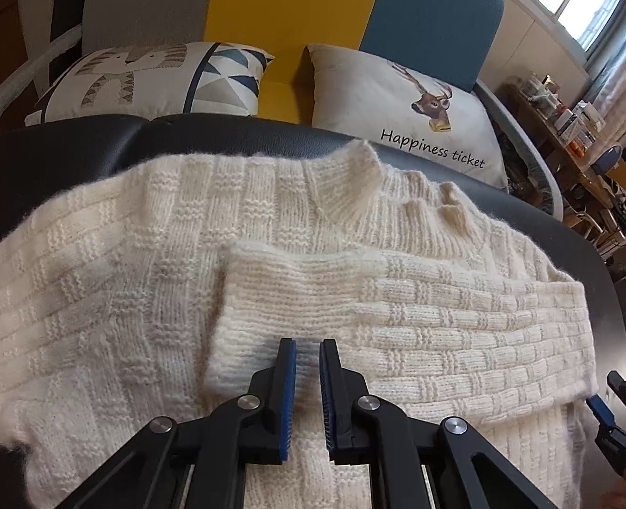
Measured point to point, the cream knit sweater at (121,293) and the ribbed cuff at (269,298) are 7.8 cm apart.
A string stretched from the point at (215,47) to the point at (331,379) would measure 62.8 cm.
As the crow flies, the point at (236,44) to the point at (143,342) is 63.9 cm.
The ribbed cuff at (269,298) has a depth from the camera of 14.1 cm.
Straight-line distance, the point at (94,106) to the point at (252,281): 48.8 cm.
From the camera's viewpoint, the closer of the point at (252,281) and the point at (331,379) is the point at (331,379).
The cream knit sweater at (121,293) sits 11.9 cm from the camera.
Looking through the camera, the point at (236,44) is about 48.9 cm away.
